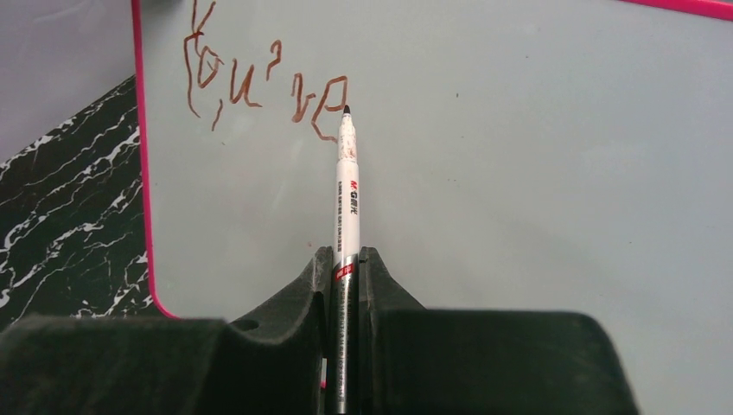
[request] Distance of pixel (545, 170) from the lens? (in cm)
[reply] That's 19.1 cm.
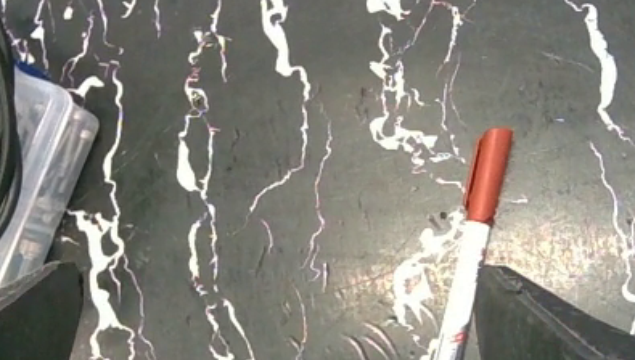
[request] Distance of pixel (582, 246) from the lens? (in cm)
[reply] That's 28.7 cm.
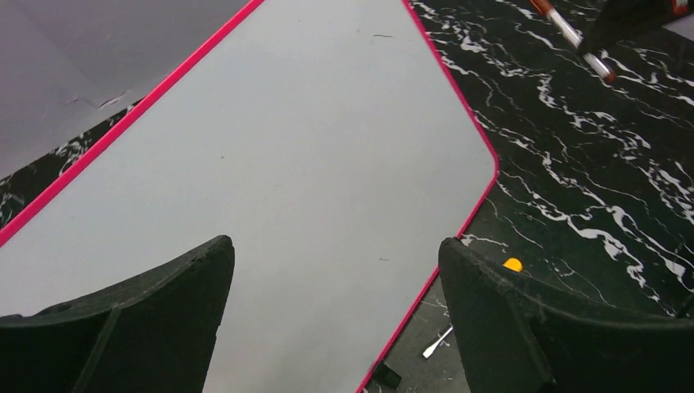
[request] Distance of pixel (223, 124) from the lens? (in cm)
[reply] That's 24.0 cm.
